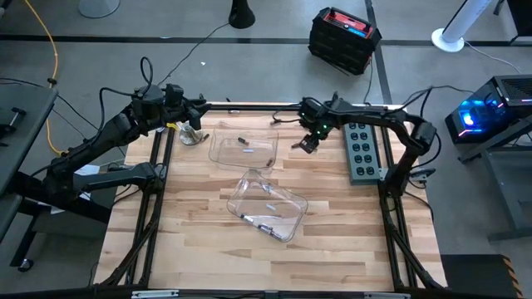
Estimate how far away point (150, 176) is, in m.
0.907
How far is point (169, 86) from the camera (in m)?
0.746
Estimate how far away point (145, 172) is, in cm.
90.2
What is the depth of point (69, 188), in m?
0.694
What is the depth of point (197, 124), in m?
0.744
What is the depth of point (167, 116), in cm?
74.6
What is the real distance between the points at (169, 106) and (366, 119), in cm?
56.0
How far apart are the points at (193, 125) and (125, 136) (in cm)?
17.4
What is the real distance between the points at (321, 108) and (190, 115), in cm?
40.4
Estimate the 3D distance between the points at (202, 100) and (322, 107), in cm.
38.6
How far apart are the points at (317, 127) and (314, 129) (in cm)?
2.7
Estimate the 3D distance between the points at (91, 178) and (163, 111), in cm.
30.1
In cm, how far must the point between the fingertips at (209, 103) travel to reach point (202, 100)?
2.3
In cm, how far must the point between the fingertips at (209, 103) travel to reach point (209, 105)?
2.4
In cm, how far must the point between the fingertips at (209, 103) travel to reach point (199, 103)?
3.1
